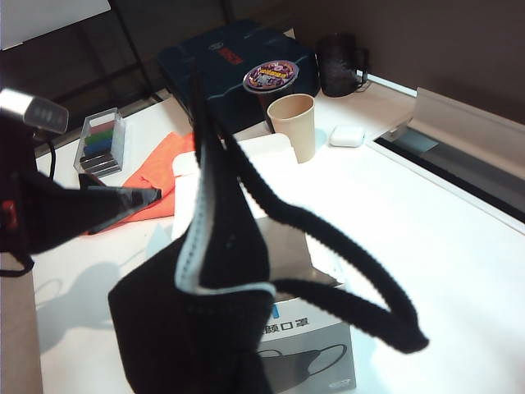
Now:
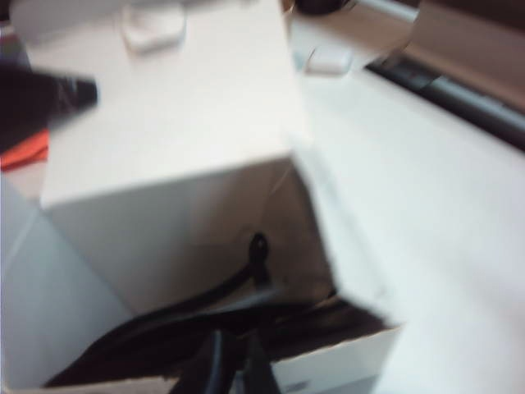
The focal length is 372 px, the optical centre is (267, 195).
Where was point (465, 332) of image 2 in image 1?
[440, 347]
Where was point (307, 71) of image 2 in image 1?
[329, 145]
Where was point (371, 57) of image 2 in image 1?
[381, 131]
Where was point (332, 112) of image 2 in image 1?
[348, 179]
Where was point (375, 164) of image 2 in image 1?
[380, 220]
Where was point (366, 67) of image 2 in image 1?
[375, 141]
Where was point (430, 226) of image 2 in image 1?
[419, 268]
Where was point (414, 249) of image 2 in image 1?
[406, 287]
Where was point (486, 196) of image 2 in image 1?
[465, 245]
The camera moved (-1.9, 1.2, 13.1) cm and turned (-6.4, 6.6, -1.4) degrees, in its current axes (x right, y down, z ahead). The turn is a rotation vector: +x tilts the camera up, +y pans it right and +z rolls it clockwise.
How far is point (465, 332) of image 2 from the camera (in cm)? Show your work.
Same point in image 1: (440, 347)
Lens distortion: small
With the camera's turn undone = (440, 347) rotated by (6.4, -6.6, 1.4) degrees = (382, 298)
Shift in x = 382 - 465 = -83 px
Pixels from centre = 382 - 267 = 115 px
Depth = (focal length * move right - pixels from centre * move ahead) / shift = (372 * (-1.9) - 115 * 13.1) / (-83) = (-706.8 - 1506.5) / (-83) = -2213.3 / (-83) = 26.7 cm
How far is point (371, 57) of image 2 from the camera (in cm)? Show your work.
Same point in image 1: (381, 131)
Lens distortion: small
With the camera's turn undone = (381, 131) rotated by (6.4, -6.6, 1.4) degrees = (340, 92)
Shift in y = 92 - 57 = 35 px
Pixels from centre = 92 - 195 = -103 px
Depth = (focal length * move down - pixels from centre * move ahead) / shift = (372 * 1.2 - (-103) * 13.1) / 35 = (446.4 - (-1349.3)) / 35 = 1795.7 / 35 = 51.3 cm
